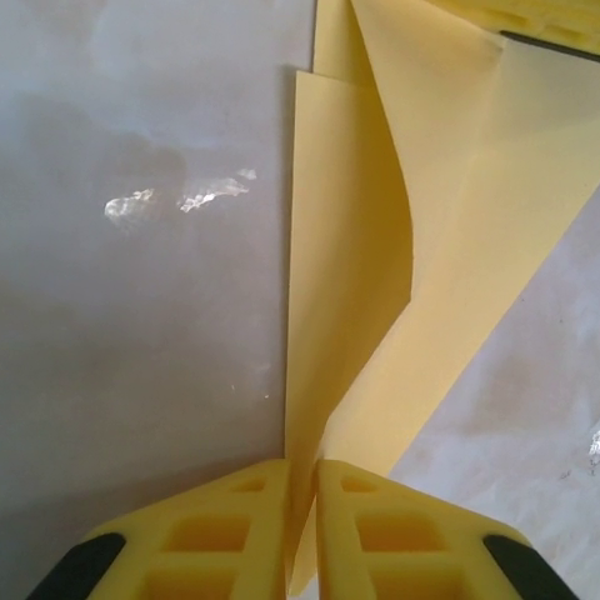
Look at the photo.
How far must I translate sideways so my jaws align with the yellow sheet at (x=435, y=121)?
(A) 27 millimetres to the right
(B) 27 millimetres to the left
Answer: (A)
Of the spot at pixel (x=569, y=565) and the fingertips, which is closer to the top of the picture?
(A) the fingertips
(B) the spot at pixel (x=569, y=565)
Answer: (A)
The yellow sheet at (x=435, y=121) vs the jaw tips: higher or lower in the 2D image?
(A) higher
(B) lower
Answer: (A)
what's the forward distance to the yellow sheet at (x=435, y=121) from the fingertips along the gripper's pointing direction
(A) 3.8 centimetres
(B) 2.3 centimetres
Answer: (A)
